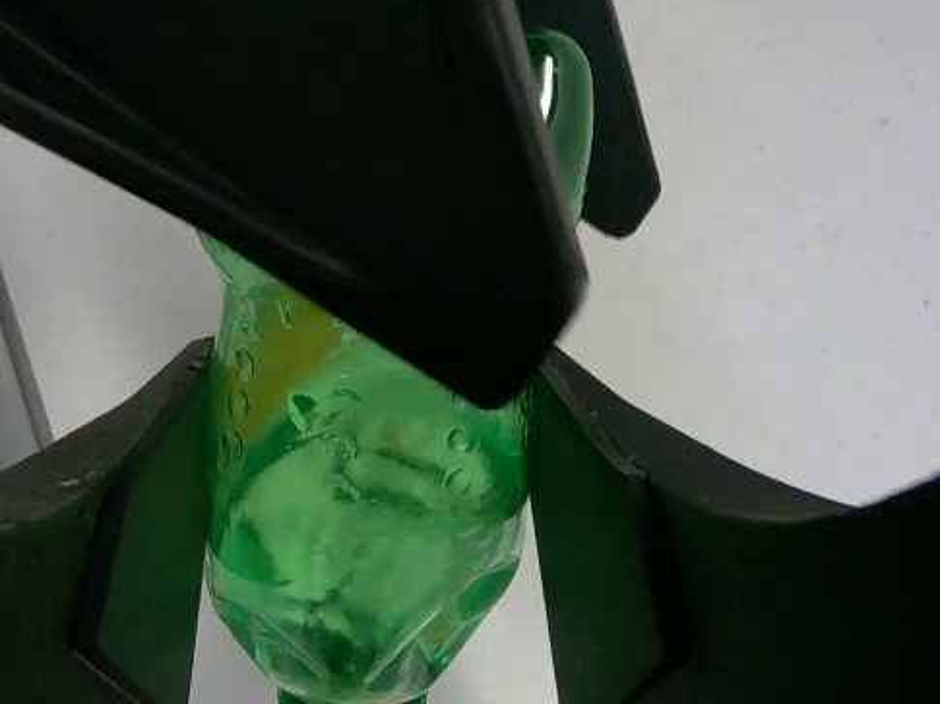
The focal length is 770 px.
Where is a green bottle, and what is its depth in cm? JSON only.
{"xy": [369, 495], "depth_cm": 11.6}
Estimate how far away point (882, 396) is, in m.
0.381
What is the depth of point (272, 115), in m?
0.072
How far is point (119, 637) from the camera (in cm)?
8.6
